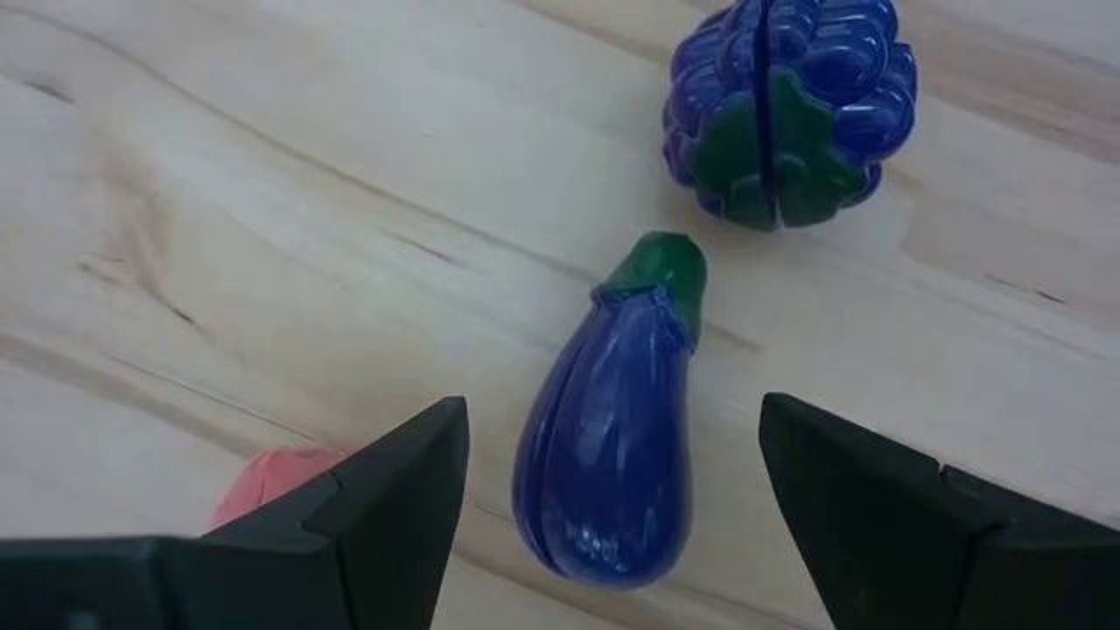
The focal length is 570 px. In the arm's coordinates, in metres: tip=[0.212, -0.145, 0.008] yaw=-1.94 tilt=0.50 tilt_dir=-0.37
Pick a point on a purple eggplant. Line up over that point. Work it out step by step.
Purple eggplant: pixel (604, 445)
Spot straight below the gripper: (617, 417)
Offset right in the picture ≈ -0.004 m
Offset up in the picture ≈ -0.005 m
Picture right, in the arm's axes = (cos(yaw), sin(yaw)) = (cos(-1.94), sin(-1.94)) = (-0.361, -0.933)
Picture up, in the arm's axes = (-sin(yaw), cos(yaw)) = (0.933, -0.361)
Move = offset right · picture right + offset up · picture up = -0.004 · (-0.361, -0.933) + (-0.005) · (0.933, -0.361) = (-0.003, 0.006) m
Goal = tip + move = (0.212, -0.145) + (-0.003, 0.006) = (0.209, -0.139) m
Length of the move = √((-0.003)² + 0.006²) = 0.007 m
Lined up before moving (within 0.02 m)? 0.007 < 0.02, so yes
